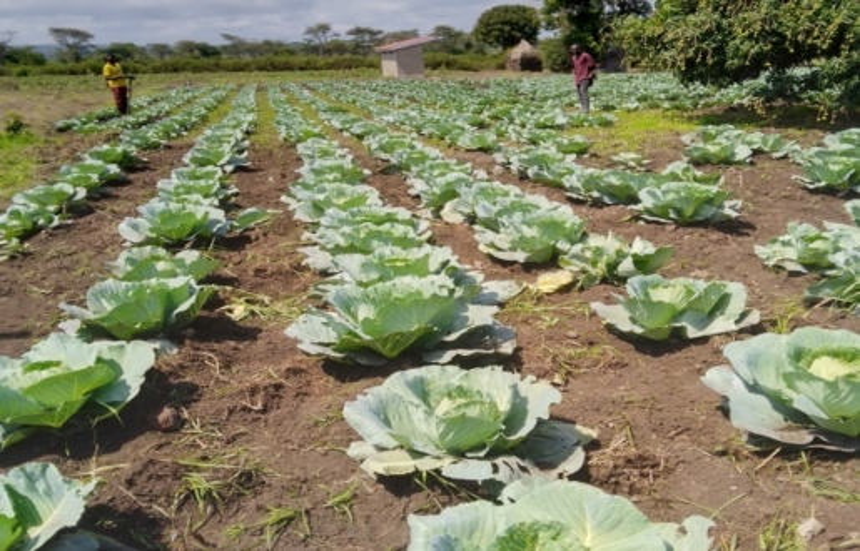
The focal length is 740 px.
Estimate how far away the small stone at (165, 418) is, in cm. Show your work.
Opposite edges: (152, 418), (183, 418)
Physical span ≈ 12.6 cm
Span in pixels = 183 - 152 = 31 px
Depth = focal length · physical span / span in pixels = 740 · 12.6 / 31 = 300.8 cm
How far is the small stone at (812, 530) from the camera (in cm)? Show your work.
Opposite edges: (799, 537), (819, 520)
Physical span ≈ 7.9 cm
Span in pixels = √((819 - 799)² + (537 - 520)²) = 26 px
Depth = focal length · physical span / span in pixels = 740 · 7.9 / 26 = 224.8 cm
